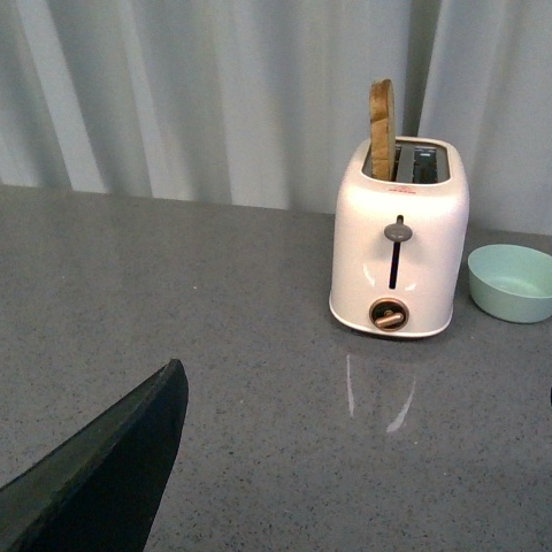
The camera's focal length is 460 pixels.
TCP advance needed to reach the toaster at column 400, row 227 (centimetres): 28.3
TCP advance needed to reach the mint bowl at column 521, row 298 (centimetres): 34.0
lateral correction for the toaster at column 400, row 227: right
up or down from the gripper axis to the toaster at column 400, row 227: down
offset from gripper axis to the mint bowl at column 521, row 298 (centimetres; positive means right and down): [20.3, 19.2]
